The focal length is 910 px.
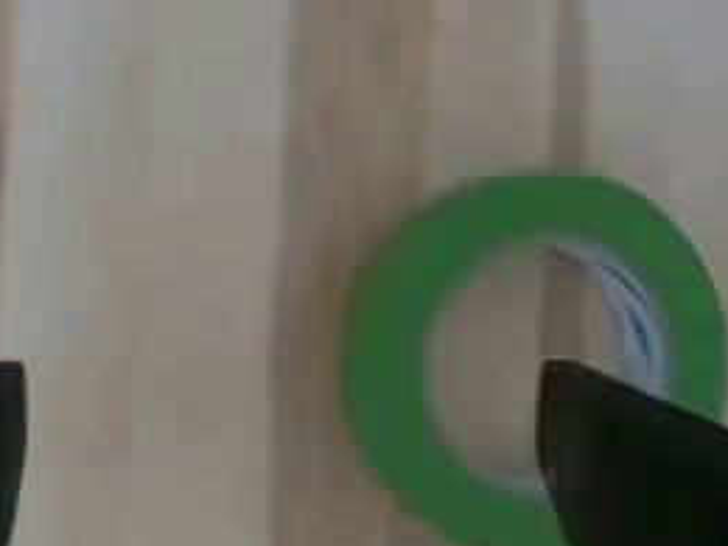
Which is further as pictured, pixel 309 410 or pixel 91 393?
pixel 309 410

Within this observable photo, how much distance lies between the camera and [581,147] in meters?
0.340

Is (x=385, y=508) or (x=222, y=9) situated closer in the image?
(x=222, y=9)

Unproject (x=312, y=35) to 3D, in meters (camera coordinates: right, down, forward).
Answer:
(-0.018, -0.081, 0.309)

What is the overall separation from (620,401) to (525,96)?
248mm

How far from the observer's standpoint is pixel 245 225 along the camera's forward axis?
30.5 cm

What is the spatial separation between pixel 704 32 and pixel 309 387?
194 mm

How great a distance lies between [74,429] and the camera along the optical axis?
0.290 metres

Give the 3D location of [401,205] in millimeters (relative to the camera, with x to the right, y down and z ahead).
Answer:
(12, -23, 321)

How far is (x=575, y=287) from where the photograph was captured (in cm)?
33.9

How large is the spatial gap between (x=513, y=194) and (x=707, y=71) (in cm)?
10.3

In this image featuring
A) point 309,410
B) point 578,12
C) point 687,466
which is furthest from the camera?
point 578,12

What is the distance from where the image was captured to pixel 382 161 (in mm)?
318

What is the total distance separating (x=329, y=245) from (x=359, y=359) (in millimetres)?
44

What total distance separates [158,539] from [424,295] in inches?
4.73

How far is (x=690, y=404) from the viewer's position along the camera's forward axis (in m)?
0.329

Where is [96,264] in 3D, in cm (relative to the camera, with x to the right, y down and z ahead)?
(-8.8, -0.3, 29.0)

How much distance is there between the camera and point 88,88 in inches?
11.30

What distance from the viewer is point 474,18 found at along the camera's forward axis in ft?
1.070

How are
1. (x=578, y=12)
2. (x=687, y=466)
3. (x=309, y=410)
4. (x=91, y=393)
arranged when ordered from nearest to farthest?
(x=687, y=466) < (x=91, y=393) < (x=309, y=410) < (x=578, y=12)

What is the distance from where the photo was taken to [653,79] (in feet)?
1.139

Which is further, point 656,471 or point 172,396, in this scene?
point 172,396

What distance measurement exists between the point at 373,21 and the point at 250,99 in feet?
0.168
